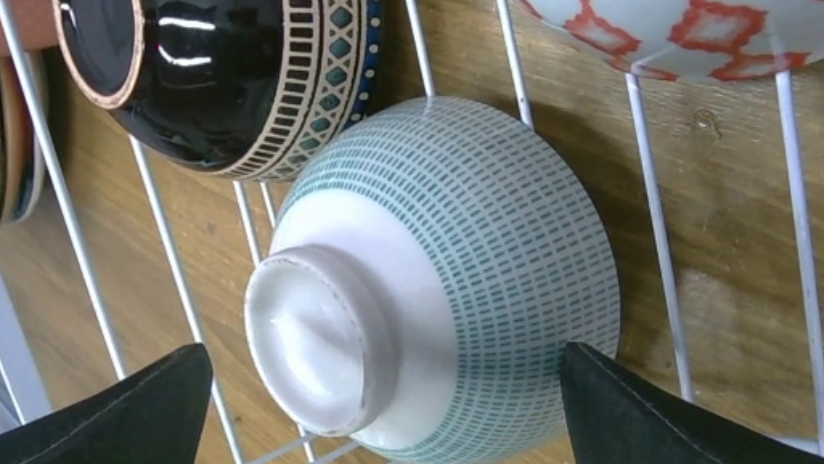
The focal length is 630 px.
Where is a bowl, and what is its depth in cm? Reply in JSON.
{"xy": [217, 7], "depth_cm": 15.8}
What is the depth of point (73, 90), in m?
0.353
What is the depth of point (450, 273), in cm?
13.6
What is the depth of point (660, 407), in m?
0.099
